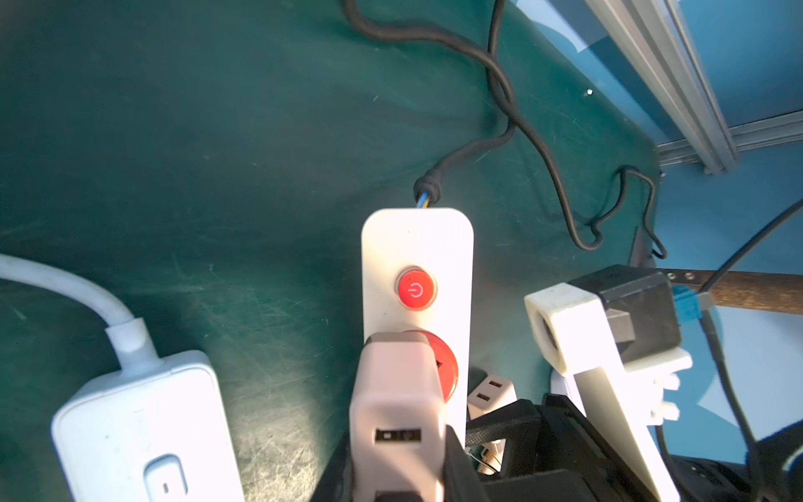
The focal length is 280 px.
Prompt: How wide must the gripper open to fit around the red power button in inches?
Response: Best guess: 0.6 inches.

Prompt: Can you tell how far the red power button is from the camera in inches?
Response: Roughly 4.1 inches from the viewpoint.

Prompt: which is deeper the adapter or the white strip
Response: The white strip is more distant.

